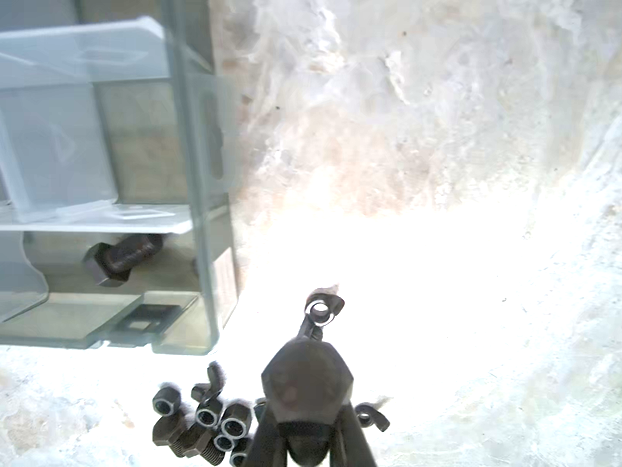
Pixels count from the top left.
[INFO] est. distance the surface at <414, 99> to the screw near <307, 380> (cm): 13.7
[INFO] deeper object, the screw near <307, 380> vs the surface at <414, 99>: surface at <414, 99>
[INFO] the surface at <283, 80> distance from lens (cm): 14.5
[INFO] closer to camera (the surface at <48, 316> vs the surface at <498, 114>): surface at <498, 114>
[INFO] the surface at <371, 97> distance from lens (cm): 14.3
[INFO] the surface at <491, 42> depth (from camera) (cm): 13.2
